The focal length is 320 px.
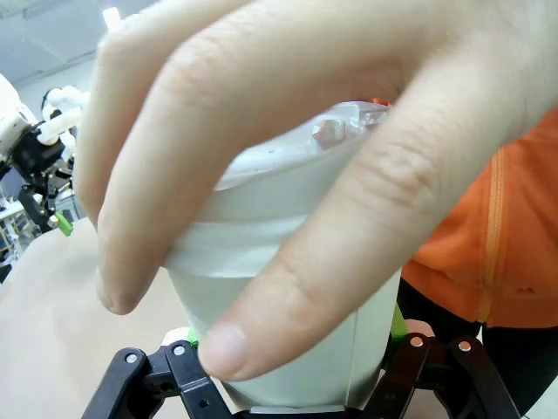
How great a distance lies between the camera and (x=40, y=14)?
2.176 meters

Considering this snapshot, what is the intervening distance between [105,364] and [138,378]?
25.8 centimetres

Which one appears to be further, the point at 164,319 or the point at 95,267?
the point at 95,267

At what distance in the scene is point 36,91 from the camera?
458.1 centimetres

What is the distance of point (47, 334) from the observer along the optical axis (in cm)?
32.8

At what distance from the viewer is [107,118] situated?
6.6 cm

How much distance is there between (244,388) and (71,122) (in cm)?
44.0

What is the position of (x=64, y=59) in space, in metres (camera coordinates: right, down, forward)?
(-3.865, -2.834, 4.311)

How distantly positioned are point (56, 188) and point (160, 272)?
21.8 cm

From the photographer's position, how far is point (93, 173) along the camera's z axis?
7.2 cm

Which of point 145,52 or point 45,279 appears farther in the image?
point 45,279

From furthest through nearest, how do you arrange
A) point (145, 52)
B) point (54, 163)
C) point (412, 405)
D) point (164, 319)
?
point (54, 163)
point (164, 319)
point (412, 405)
point (145, 52)

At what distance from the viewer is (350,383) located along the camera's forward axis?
88 mm

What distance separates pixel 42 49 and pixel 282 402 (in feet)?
17.741

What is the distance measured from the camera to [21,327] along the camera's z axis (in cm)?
34.6

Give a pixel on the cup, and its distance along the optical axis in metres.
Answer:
(301, 377), 0.083 metres

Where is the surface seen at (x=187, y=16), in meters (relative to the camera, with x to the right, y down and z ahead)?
(-0.021, -0.046, 0.060)

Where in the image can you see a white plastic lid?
(296, 167)

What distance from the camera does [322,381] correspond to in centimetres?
8.5
